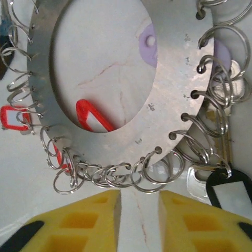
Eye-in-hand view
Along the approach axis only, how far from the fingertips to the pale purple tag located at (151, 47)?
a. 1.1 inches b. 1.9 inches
b
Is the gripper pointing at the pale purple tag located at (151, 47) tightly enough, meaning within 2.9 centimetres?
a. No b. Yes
a
